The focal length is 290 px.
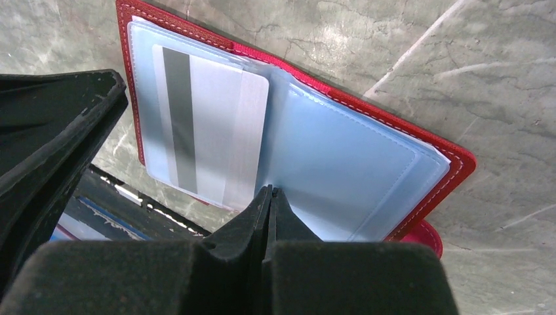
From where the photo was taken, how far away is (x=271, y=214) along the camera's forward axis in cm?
10.2

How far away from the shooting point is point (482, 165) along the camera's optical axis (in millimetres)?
103

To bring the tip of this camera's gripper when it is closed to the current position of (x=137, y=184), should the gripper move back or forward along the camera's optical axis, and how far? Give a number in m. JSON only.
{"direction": "forward", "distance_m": 0.083}

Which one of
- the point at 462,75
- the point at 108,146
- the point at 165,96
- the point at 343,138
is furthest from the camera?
the point at 108,146

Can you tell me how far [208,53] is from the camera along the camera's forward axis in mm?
116

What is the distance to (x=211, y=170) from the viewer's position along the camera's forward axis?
0.515ft

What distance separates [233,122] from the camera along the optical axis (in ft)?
0.433

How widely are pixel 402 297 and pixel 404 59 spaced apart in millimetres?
85

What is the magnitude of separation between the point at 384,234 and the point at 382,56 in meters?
0.084

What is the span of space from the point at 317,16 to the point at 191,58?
5.6cm

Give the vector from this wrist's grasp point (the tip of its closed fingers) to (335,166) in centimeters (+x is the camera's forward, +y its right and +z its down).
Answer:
(-2.4, 2.9, -1.4)

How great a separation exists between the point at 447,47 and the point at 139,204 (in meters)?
0.252

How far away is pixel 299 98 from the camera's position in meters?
0.114

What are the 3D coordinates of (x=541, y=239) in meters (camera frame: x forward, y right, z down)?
(0.109, 0.101, 0.032)

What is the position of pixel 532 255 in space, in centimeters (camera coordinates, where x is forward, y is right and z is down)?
(11.5, 10.2, 4.1)

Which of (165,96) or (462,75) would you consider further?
(165,96)

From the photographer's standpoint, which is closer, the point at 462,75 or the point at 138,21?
the point at 462,75

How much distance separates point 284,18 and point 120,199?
0.238 m

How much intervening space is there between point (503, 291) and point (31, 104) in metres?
0.223

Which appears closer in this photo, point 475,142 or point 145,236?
point 475,142

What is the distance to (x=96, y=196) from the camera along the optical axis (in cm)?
28.1

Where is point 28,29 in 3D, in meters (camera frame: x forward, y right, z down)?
(0.177, -0.160, -0.079)

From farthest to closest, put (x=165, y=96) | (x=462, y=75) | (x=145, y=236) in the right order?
1. (x=145, y=236)
2. (x=165, y=96)
3. (x=462, y=75)

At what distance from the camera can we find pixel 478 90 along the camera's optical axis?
9.1 cm

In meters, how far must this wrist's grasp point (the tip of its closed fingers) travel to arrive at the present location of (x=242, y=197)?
0.022

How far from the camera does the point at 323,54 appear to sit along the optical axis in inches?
4.16

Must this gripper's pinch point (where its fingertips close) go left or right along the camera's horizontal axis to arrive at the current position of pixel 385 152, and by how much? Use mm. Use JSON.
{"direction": "right", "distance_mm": 46}
